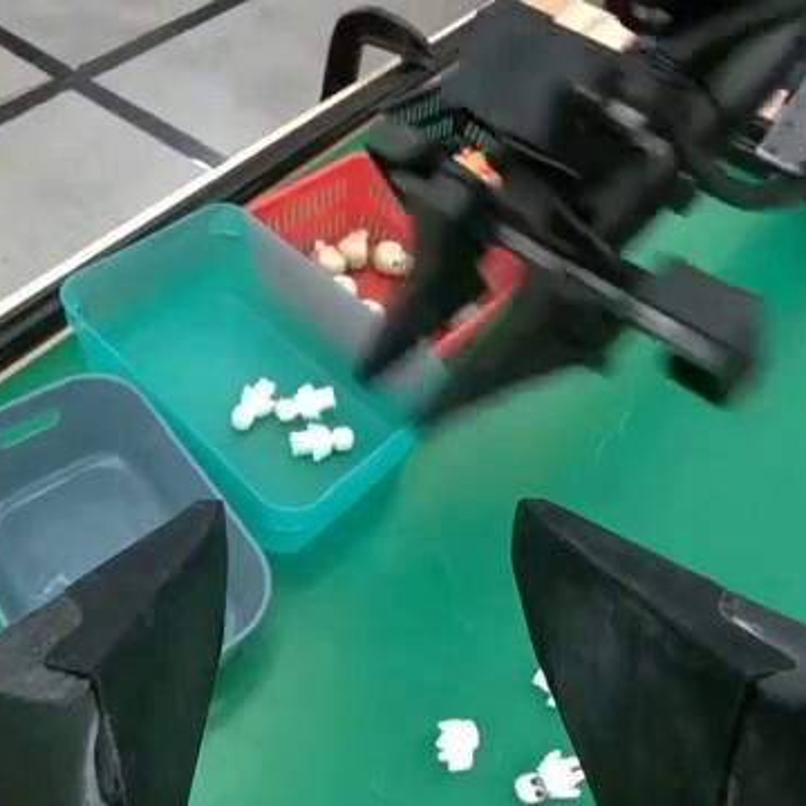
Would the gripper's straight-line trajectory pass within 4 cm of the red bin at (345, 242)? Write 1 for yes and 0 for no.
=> 1
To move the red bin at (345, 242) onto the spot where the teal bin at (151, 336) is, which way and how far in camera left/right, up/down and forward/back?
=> 12.3 cm left, 7.1 cm down and 5.6 cm back
